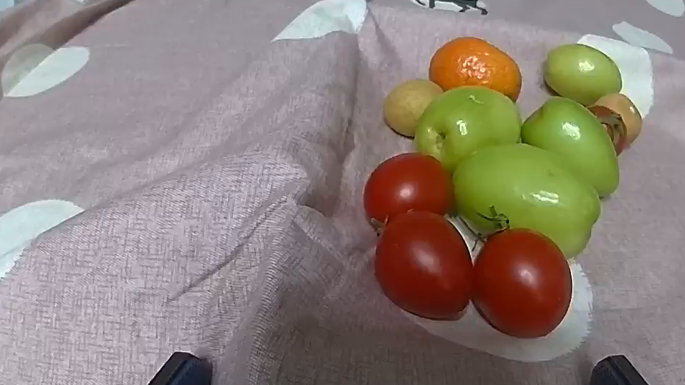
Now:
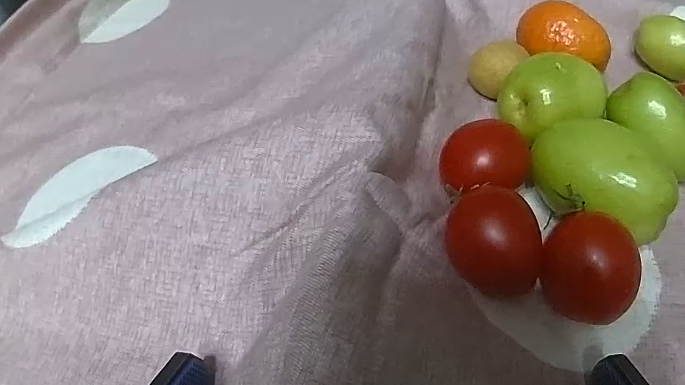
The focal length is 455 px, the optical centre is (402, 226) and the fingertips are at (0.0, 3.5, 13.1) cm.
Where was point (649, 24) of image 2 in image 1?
[557, 54]
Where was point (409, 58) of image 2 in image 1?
[328, 99]
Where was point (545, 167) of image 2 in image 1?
[467, 193]
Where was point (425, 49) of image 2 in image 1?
[342, 91]
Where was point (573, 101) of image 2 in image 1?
[489, 129]
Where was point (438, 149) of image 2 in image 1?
[361, 186]
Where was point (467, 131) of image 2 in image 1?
[388, 166]
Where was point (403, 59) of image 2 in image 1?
[323, 99]
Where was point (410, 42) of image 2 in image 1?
[328, 84]
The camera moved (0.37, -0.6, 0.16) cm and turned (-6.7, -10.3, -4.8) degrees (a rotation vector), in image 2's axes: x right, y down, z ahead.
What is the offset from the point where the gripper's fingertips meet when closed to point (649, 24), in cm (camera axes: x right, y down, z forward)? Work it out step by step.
In image 1: (557, 54)
Lens distortion: too large to triangulate
Estimated depth ≈ 20.0 cm
Right of the camera ≈ 13.3 cm
Down from the camera ≈ -10.8 cm
Offset = (right, down, depth) - fingertips = (13.3, -10.8, 20.0) - (0.0, 3.5, 13.1) = (13.3, -14.3, 6.9) cm
Is that point where the fingertips would close? no
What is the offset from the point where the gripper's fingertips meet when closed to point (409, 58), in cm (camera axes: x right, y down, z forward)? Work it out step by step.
In image 1: (328, 99)
Lens distortion: too large to triangulate
Estimated depth ≈ 15.2 cm
Right of the camera ≈ 0.3 cm
Down from the camera ≈ -5.9 cm
Offset = (right, down, depth) - fingertips = (0.3, -5.9, 15.2) - (0.0, 3.5, 13.1) = (0.3, -9.4, 2.1) cm
Is that point where the fingertips would close? no
